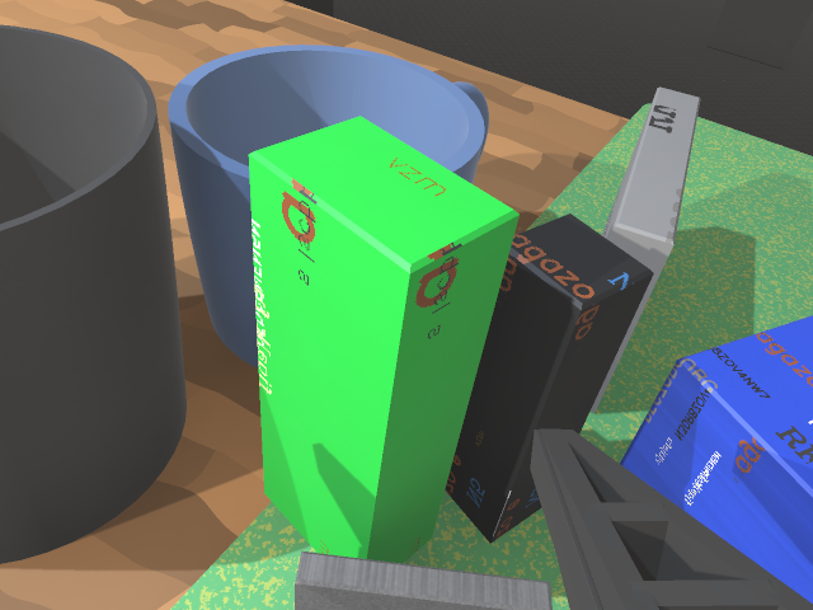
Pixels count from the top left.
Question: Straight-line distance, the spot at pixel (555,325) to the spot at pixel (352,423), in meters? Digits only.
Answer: 0.04

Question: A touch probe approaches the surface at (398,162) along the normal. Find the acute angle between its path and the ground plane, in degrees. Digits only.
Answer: 90

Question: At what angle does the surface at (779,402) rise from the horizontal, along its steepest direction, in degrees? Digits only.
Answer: 0

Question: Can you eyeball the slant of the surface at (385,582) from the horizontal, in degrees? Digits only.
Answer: 2

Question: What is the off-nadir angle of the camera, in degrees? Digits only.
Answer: 48

